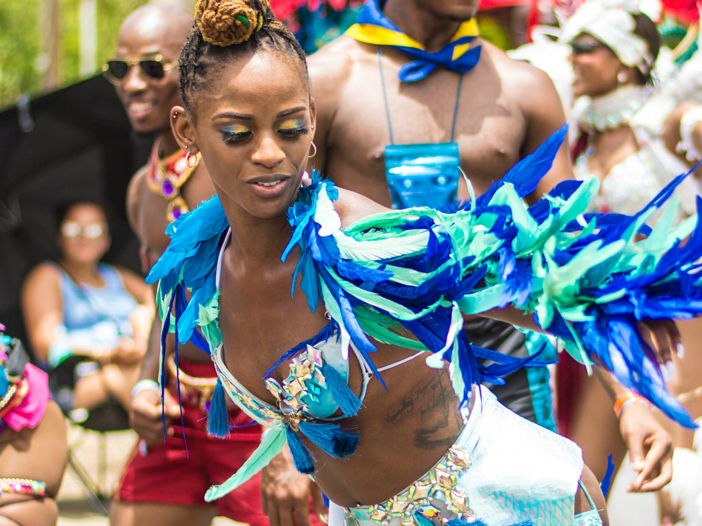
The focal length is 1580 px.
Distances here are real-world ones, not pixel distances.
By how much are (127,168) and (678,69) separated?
3911 millimetres

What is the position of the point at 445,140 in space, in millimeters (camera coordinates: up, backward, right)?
(306, -3961, 237)

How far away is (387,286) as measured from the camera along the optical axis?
2.56 meters

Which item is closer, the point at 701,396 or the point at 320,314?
the point at 320,314

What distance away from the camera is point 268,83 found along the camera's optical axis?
257 centimetres

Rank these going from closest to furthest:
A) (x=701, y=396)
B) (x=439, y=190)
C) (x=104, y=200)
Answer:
1. (x=439, y=190)
2. (x=701, y=396)
3. (x=104, y=200)

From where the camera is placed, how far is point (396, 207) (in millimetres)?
3310

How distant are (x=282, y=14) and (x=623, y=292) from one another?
7324 millimetres

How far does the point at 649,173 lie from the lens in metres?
5.53

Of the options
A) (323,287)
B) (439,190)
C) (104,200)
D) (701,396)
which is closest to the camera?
(323,287)

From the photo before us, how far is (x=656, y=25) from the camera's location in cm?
566

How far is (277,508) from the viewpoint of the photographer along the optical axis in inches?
133

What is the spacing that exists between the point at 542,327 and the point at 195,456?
1.91 metres

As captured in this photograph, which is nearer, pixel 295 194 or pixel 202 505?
pixel 295 194

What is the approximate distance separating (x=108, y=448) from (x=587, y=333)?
849 centimetres

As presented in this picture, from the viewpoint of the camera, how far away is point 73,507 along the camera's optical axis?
8661 millimetres

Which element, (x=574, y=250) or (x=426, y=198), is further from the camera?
(x=426, y=198)

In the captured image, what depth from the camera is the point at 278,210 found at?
2.62 metres

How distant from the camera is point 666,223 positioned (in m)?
2.61

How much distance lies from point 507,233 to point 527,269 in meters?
0.07

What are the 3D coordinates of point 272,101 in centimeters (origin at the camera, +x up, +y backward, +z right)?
(26, -257, -12)

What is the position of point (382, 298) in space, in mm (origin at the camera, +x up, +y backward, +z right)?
(-58, -2561, 52)

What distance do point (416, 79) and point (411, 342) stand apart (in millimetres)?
1518
